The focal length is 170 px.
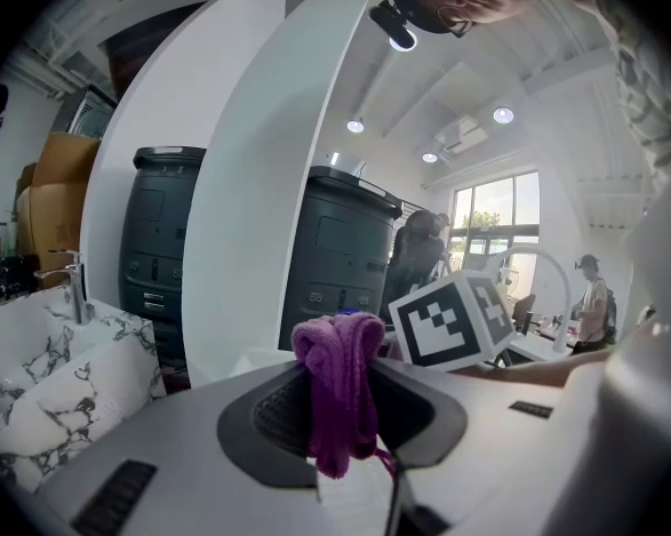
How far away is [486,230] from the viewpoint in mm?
4234

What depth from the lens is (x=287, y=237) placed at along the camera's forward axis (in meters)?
0.320

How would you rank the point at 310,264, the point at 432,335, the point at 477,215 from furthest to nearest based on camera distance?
the point at 477,215
the point at 310,264
the point at 432,335

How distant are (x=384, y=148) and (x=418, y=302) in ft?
22.787

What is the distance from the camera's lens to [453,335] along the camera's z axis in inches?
3.78

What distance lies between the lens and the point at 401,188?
5.820 metres

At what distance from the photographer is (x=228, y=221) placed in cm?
28.9

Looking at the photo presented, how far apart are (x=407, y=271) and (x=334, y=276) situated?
2.250 feet

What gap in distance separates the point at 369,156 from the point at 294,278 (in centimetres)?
628.3

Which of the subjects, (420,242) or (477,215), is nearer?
(420,242)

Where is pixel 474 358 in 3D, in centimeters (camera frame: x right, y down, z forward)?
(8.7, 5.5, 8.2)

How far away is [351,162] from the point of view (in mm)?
5593

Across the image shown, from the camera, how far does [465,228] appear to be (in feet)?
16.320

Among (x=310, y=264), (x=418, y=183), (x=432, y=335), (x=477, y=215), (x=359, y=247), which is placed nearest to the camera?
(x=432, y=335)

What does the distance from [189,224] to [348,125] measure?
6164 millimetres

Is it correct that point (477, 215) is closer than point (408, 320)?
No

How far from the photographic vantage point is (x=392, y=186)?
227.74 inches

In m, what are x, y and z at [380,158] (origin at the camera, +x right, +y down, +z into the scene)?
(1.554, -3.859, 5.420)

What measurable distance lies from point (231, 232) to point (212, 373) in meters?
0.326

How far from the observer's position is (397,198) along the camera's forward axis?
0.703 m

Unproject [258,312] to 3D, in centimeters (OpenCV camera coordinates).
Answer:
(-15.4, 8.9, 32.4)

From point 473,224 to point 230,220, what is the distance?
21.441ft
